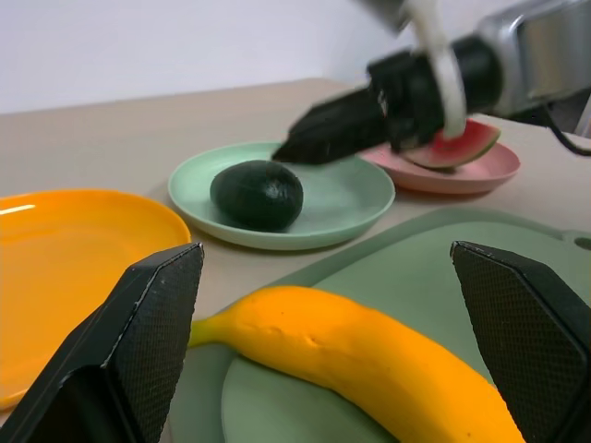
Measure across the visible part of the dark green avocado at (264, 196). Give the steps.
True span: about 7.0 cm
Opposite edges: (209, 189), (302, 201)
Span in the image = sqrt((302 - 209)^2 + (201 - 189)^2) = 94 px
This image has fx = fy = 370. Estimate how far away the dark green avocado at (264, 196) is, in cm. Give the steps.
Distance = focal length * true span / span in the image = 370 * 7.0 / 94 = 27.6 cm
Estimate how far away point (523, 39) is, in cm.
20.1
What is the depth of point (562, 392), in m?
0.061
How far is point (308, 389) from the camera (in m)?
0.156
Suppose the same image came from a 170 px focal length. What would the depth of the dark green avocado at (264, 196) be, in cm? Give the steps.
Distance = focal length * true span / span in the image = 170 * 7.0 / 94 = 12.7 cm
